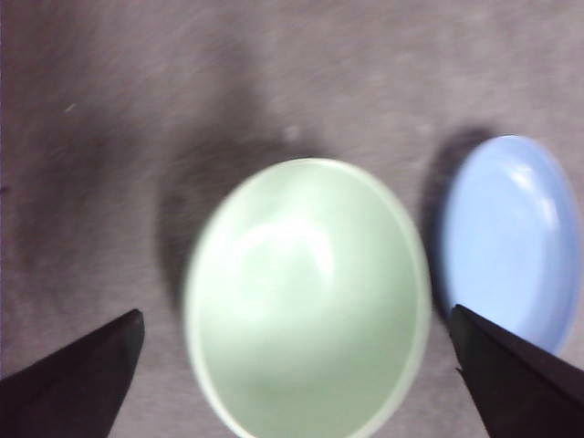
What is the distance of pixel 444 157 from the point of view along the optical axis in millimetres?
336

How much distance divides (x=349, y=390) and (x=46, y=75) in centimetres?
21.8

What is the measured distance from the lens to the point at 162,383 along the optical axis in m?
0.207

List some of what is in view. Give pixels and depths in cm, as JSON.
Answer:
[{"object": "blue plate", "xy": [510, 236], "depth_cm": 37.1}, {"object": "green bowl", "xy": [305, 296], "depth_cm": 25.0}]

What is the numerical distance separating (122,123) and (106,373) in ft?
0.459

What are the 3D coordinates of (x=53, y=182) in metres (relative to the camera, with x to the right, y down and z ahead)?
(-0.111, -0.017, 0.188)

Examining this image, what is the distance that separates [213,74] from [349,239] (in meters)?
0.124

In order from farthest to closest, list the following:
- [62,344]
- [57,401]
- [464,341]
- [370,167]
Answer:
[370,167] → [62,344] → [464,341] → [57,401]

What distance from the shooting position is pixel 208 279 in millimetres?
211

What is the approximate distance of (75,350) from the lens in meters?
0.096

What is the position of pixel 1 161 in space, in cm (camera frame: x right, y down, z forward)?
(-12.7, -2.5, 17.8)

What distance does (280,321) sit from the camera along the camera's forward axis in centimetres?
24.1

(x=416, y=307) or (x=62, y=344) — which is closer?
(x=62, y=344)

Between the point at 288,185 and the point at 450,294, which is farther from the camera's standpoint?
the point at 450,294

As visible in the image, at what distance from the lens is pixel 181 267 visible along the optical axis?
0.217m

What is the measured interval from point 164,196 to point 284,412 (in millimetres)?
128

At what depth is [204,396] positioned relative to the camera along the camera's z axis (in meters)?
0.218

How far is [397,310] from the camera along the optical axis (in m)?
0.247
